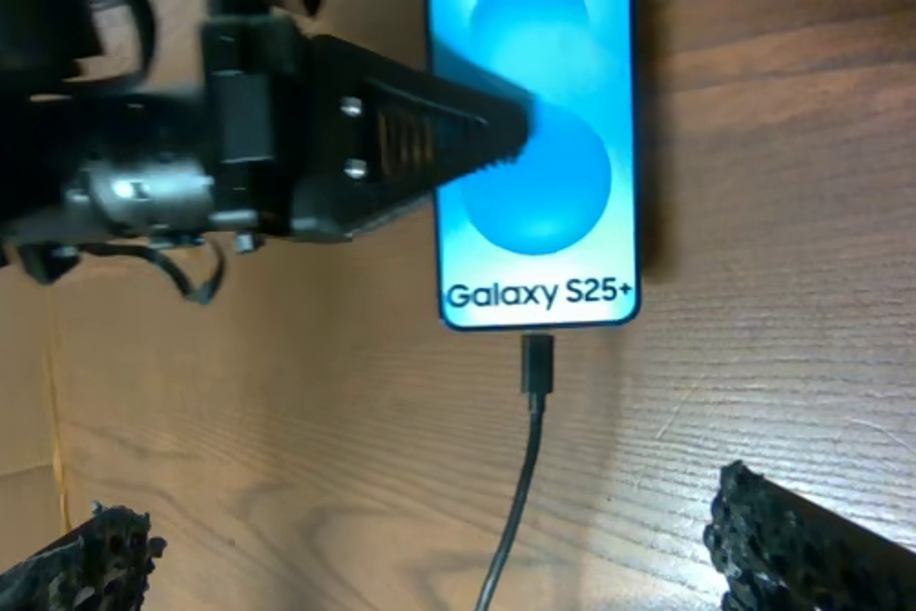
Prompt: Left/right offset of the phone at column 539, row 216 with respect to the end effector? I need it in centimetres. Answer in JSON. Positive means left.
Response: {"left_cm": -4.8}

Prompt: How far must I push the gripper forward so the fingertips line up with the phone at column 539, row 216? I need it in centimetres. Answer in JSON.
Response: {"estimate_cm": 14.3}

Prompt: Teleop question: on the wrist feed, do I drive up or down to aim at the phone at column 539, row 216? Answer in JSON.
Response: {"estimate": "up"}

